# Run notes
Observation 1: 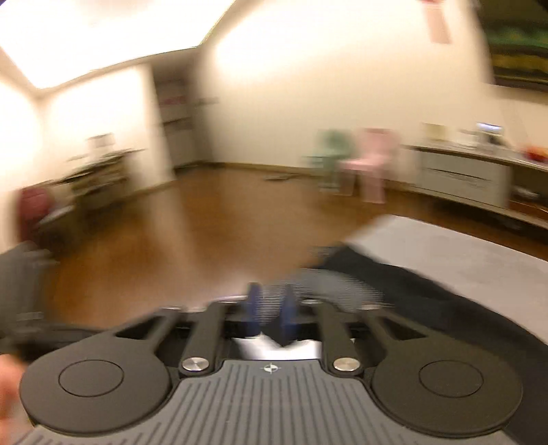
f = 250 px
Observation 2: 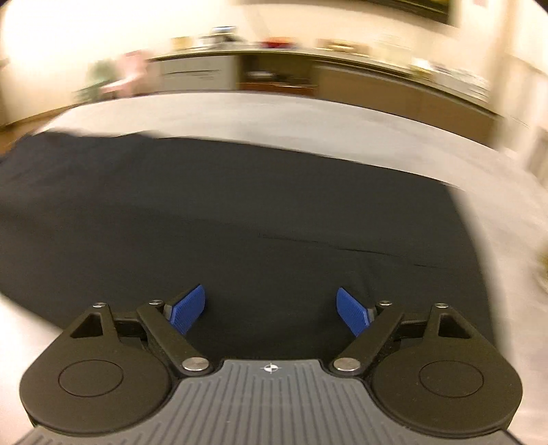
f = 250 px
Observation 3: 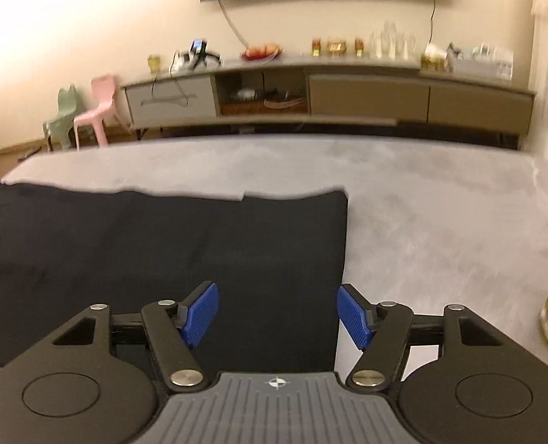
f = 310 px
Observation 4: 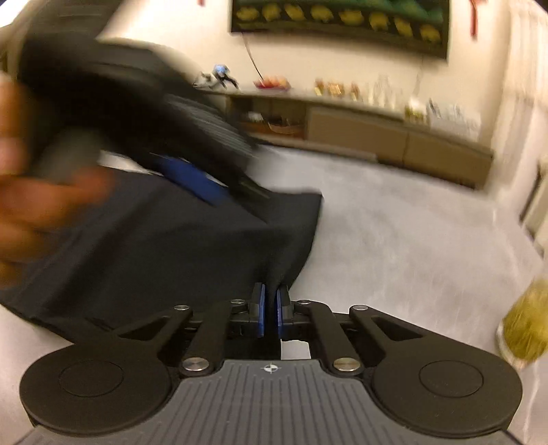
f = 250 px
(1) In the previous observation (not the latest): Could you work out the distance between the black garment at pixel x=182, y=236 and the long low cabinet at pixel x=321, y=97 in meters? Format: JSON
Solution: {"answer_m": 1.2}
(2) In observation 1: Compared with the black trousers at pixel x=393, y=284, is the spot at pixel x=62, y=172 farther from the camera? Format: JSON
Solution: {"answer": true}
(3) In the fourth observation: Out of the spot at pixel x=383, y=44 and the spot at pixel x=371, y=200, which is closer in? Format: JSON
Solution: {"answer": "spot at pixel x=371, y=200"}
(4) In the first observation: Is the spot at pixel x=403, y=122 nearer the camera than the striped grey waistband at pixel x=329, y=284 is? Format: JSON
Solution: {"answer": false}
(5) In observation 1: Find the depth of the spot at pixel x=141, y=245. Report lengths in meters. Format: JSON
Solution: {"answer_m": 1.8}
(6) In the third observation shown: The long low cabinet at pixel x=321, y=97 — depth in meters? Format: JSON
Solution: {"answer_m": 1.4}
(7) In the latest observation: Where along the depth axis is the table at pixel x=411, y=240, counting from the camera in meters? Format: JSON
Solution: {"answer_m": 0.3}
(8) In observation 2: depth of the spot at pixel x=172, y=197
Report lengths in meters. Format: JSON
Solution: {"answer_m": 0.2}
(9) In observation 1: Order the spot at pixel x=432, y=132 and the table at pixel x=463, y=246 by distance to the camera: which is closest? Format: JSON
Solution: {"answer": "table at pixel x=463, y=246"}
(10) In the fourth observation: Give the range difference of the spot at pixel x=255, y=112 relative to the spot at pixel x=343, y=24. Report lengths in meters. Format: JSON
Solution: {"answer_m": 0.5}
